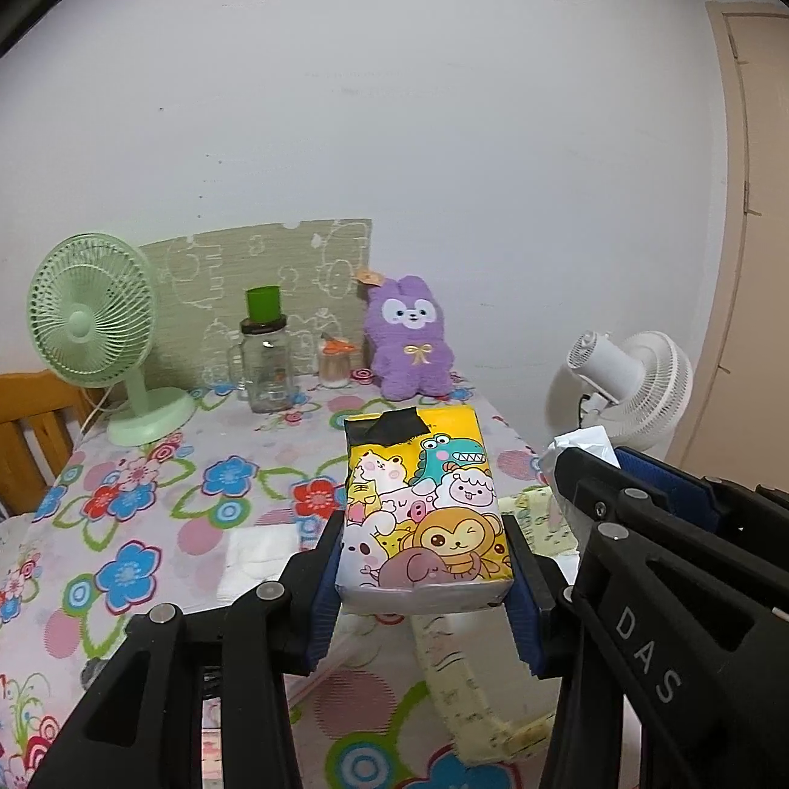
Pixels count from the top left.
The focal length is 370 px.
Measured side to side, is the yellow cartoon-animal tissue pack larger than 2 cm?
=> yep
For this image, determine the depth of the yellow cartoon-animal tissue pack. A rough figure will do.
=> 10 cm
